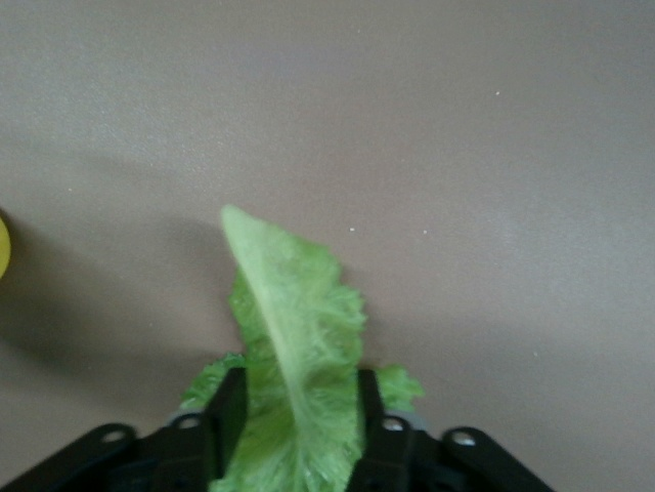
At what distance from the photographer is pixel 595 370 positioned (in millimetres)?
189

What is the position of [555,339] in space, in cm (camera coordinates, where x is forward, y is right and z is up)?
(18.7, 10.7, -4.4)

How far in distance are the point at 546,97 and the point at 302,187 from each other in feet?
0.399

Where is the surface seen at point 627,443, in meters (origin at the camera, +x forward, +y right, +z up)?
(0.191, 0.144, -0.095)

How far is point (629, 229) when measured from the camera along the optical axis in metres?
0.188

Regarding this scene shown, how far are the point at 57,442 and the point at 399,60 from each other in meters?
0.227

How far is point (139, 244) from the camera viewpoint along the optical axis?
0.173 metres

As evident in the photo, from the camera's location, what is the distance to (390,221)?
0.590ft

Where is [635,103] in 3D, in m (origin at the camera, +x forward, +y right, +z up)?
(0.187, 0.145, 0.069)

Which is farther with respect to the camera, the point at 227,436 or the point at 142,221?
the point at 142,221

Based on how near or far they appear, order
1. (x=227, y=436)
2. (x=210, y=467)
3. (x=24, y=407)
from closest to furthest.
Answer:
(x=210, y=467), (x=227, y=436), (x=24, y=407)

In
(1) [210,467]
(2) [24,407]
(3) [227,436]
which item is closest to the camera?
(1) [210,467]

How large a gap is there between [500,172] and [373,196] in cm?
6.1

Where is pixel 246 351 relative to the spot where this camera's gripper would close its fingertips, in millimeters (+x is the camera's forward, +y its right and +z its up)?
(10, -26, 14)

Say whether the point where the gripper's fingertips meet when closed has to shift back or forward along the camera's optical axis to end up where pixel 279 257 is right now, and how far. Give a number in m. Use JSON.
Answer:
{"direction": "back", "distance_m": 0.020}

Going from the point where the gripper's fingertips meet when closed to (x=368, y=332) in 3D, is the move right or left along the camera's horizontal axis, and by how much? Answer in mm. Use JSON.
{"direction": "right", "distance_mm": 29}

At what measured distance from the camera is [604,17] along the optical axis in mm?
185

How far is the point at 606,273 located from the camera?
18.8cm

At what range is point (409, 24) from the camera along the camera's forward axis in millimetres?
179

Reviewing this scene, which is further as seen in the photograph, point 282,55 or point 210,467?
point 282,55

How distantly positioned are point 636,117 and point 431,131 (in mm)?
100

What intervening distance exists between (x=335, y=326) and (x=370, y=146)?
0.267 ft

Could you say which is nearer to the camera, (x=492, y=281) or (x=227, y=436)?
(x=227, y=436)

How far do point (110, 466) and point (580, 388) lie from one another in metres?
0.198

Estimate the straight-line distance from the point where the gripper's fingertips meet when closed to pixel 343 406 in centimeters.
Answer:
1.8

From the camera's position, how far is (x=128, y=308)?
173 mm

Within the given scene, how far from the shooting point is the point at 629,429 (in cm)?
19.1
